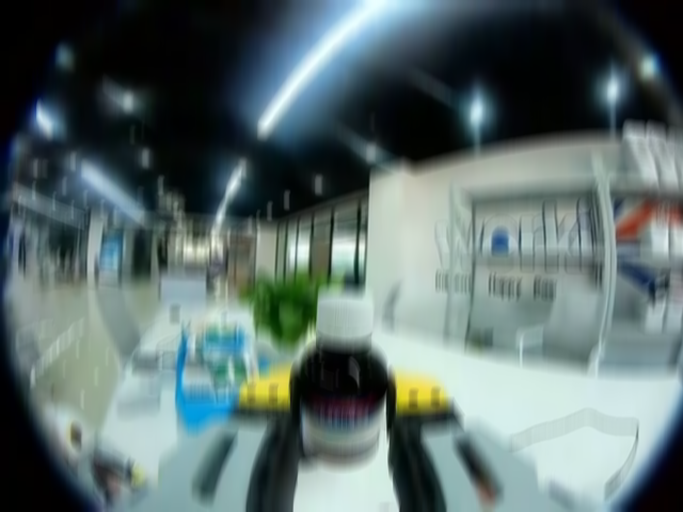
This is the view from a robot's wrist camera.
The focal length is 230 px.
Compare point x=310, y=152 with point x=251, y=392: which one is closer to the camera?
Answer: Point x=251, y=392
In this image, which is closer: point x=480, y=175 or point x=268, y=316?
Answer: Point x=268, y=316
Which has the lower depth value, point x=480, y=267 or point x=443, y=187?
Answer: Point x=480, y=267
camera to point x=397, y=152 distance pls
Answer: 2.89 m
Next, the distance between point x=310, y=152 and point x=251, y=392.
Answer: 3.52 m
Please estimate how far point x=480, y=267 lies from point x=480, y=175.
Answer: 1.09 m
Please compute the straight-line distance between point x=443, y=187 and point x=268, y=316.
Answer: 2.73 m
